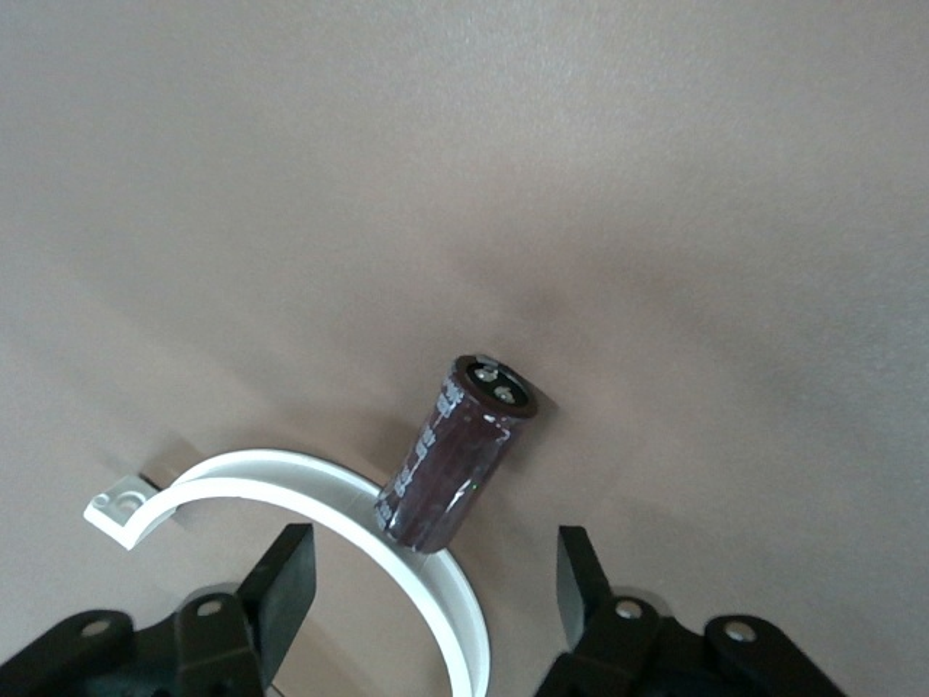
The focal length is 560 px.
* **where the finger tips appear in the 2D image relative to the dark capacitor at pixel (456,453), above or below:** below
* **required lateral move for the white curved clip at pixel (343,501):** left
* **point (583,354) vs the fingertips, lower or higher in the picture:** higher
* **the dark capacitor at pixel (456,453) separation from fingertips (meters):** 0.034
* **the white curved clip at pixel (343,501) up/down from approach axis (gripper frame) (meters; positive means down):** -0.008
